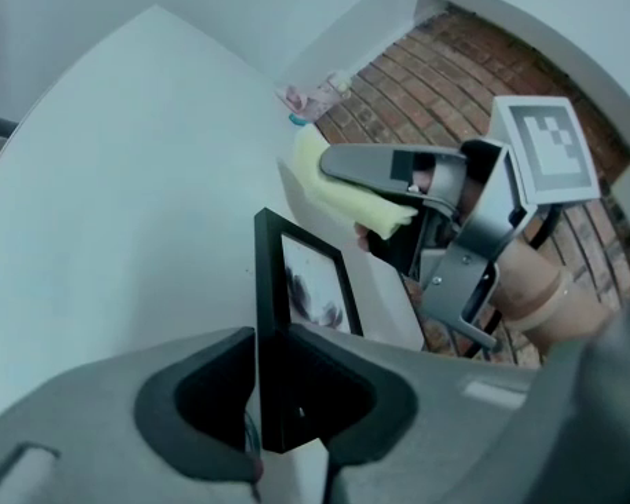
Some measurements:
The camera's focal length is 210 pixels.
Given pixel [249, 413] and pixel [439, 218], return the one farther from the camera. pixel [439, 218]
Camera distance of pixel [374, 277]? about 13.1 inches
How far back from pixel [223, 318] is pixel [307, 303] along the optical axis? about 2.0 inches
Give me the depth of pixel [234, 79]. about 11.0 inches
Find the depth of pixel [185, 238]. about 3.8 inches
What distance separates pixel [374, 277] from pixel [307, 303]? about 8.3 inches
Please give distance of pixel [223, 318] from pixel [249, 413]. about 2.5 inches
